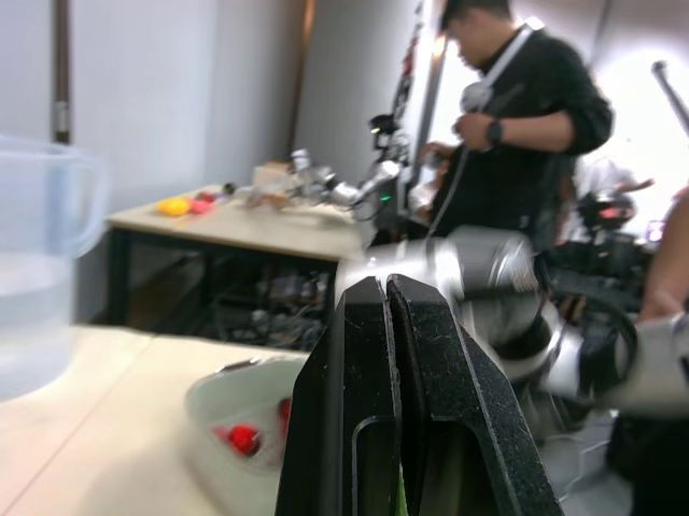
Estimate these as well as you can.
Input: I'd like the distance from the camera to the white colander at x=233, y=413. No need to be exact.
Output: Around 45 centimetres
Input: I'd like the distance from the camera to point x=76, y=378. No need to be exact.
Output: Around 50 centimetres
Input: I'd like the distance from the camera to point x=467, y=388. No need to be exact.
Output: Around 6 centimetres
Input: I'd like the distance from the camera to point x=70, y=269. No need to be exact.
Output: Around 51 centimetres
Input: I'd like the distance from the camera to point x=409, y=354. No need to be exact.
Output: Around 7 centimetres
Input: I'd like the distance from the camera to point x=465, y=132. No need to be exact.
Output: Around 100 centimetres
